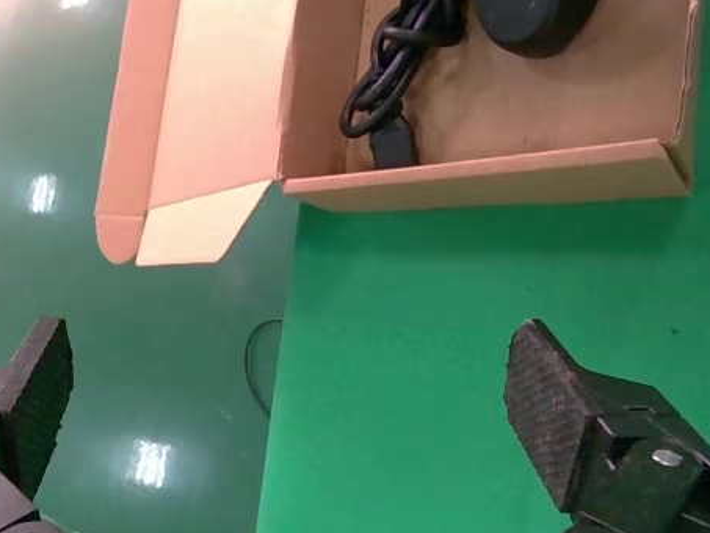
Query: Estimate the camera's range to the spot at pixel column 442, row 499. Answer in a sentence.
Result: It's 33.7cm away.
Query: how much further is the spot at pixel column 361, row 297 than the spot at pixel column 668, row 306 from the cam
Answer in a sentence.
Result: The spot at pixel column 361, row 297 is farther by 7.7cm.
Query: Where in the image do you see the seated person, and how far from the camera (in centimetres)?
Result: I don't see a seated person.
